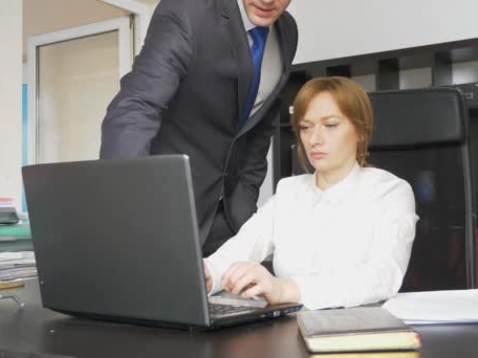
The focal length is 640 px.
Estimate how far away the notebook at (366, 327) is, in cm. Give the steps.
Edges: (299, 333), (413, 329)
Real size ≈ 12.2 cm
Apparent size = √((413 - 299)² + (333 - 329)²) = 114 px
Depth = focal length · real size / apparent size = 640 · 12.2 / 114 = 68.5 cm
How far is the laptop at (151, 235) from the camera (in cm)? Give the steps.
Edges: (22, 169), (299, 308)
Real size ≈ 40.7 cm
Apparent size = √((299 - 22)² + (308 - 169)²) = 310 px
Depth = focal length · real size / apparent size = 640 · 40.7 / 310 = 84.0 cm
